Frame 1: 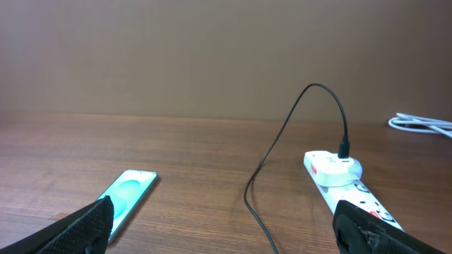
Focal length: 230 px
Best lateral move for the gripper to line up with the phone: left.
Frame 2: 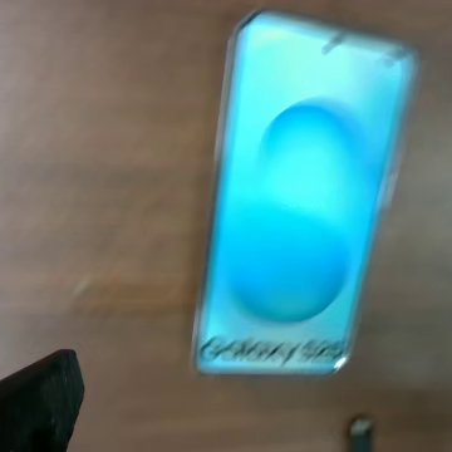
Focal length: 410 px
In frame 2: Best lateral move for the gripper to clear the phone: left.
